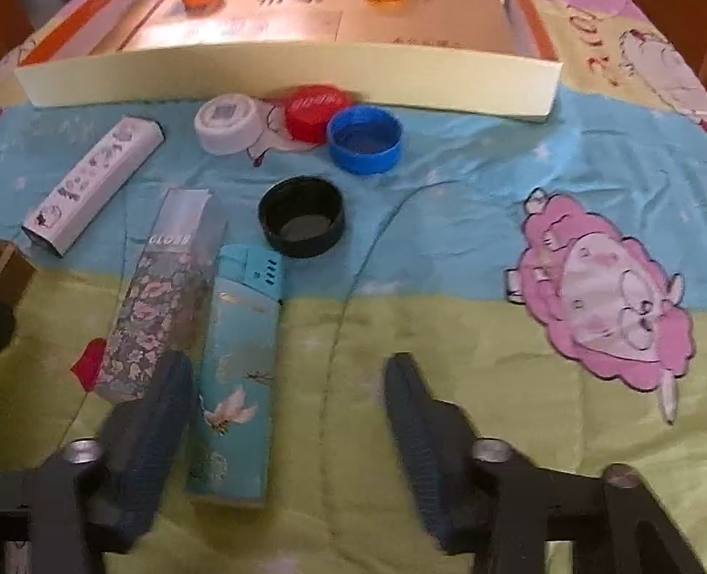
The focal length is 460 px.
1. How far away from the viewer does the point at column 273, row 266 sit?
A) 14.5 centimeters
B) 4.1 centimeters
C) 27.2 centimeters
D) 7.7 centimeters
A
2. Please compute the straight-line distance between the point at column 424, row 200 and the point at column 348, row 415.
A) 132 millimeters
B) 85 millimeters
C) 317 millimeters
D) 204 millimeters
B
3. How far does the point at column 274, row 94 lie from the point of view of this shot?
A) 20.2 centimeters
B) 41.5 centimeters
A
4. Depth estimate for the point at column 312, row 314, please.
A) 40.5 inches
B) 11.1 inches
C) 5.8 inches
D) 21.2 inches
C
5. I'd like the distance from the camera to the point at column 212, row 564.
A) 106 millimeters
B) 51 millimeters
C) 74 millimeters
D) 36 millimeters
A
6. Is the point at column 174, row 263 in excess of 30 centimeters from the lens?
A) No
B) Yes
A
